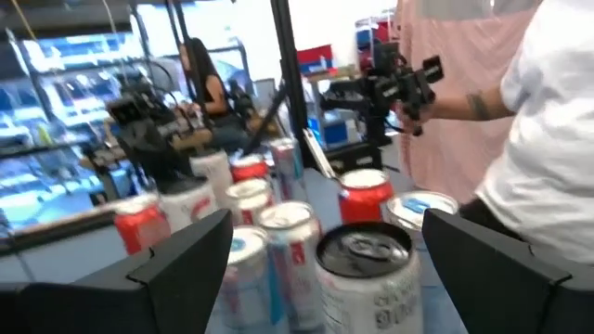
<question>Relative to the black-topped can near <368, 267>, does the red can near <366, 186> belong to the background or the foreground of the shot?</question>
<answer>The background</answer>
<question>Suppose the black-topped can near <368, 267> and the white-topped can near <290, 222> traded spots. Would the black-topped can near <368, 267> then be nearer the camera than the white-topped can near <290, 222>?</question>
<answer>No</answer>
